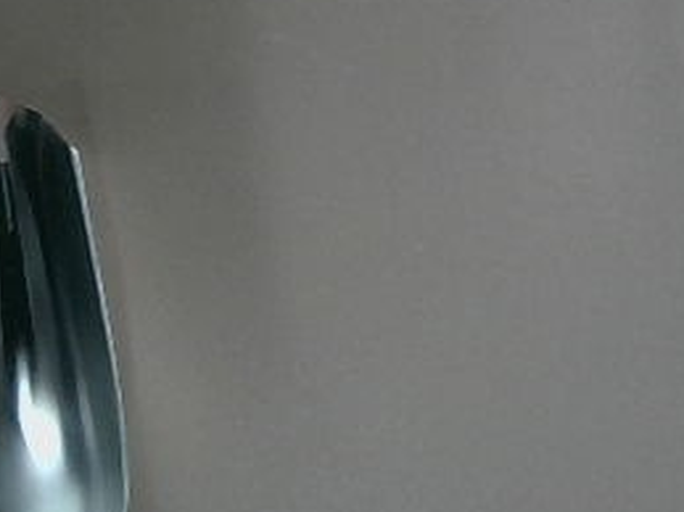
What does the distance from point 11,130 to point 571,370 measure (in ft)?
0.54

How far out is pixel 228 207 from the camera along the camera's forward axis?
0.33 meters

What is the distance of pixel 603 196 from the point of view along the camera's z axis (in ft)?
1.10

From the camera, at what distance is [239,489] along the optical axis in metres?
0.34

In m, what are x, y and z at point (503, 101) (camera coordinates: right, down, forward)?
(0.044, -0.042, 0.330)

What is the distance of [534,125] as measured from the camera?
0.33 m

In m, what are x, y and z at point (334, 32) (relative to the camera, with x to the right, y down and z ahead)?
(-0.002, -0.060, 0.325)

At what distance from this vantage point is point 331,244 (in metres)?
0.33

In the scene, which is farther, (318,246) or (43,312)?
(318,246)

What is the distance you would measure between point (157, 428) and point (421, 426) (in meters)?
0.07

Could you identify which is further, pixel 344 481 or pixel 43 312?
pixel 344 481

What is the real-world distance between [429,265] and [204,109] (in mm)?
74

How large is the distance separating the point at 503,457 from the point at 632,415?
37mm

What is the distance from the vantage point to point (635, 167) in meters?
0.33

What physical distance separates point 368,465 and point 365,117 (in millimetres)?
95

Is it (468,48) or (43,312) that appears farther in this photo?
(468,48)

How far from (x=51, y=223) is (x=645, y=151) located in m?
0.16

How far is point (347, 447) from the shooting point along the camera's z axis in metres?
0.34

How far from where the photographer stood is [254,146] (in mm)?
327

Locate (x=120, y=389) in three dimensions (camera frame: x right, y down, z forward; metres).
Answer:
(-0.060, 0.036, 0.333)

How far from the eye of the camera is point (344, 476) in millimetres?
341
